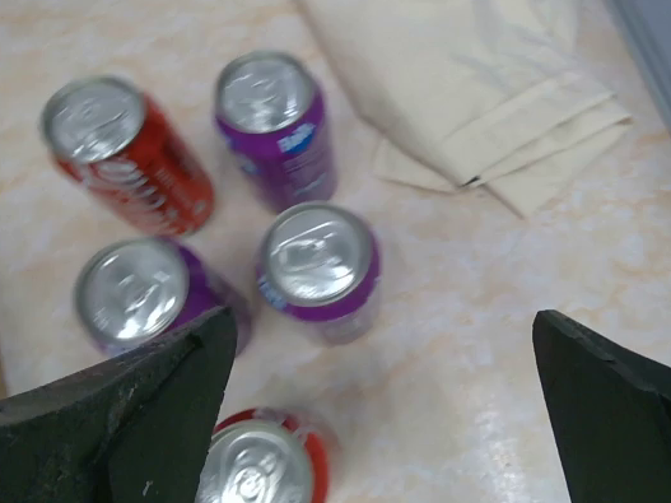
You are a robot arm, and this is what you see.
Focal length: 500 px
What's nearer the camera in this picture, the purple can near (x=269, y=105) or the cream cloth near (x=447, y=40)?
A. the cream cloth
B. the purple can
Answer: B.
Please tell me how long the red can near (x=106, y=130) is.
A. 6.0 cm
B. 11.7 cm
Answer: B.
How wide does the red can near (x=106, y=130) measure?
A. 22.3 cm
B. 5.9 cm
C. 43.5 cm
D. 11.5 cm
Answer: B.
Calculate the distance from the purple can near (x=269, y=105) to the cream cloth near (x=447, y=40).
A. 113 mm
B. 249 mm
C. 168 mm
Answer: C.
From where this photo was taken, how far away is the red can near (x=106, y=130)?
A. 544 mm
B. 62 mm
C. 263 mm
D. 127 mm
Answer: C.
